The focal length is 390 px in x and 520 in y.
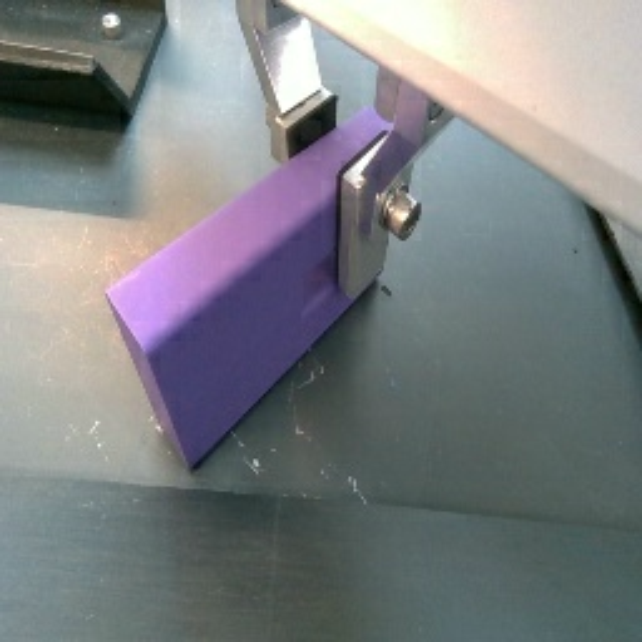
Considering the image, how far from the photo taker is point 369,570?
3.95 inches

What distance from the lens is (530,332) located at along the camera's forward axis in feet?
0.565

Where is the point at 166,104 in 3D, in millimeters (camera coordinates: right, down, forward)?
(-80, -89, 213)

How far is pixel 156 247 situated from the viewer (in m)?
0.170

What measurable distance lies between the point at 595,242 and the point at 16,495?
25.7cm

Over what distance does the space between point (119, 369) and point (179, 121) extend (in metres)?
0.113

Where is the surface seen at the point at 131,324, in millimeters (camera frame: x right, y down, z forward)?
(-47, 1, 101)

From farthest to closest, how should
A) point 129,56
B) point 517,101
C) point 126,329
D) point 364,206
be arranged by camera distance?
point 129,56, point 364,206, point 126,329, point 517,101

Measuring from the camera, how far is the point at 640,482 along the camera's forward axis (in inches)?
5.78

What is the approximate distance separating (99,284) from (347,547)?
0.406 feet

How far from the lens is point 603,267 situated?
19.6 cm

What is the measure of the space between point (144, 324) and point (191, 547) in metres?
0.044

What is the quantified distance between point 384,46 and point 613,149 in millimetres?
39

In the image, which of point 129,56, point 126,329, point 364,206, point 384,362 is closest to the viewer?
point 126,329

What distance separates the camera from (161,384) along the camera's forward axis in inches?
4.25

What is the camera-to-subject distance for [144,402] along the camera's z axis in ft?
0.455

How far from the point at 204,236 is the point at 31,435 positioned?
7.9 centimetres

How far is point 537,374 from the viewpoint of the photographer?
163mm

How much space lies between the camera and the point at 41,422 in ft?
0.432

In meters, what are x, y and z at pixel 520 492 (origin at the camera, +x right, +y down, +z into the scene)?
(0.075, 0.047, 0.140)

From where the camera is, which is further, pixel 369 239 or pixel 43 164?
pixel 43 164

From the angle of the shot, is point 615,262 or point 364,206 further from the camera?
point 615,262

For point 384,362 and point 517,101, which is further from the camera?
point 384,362
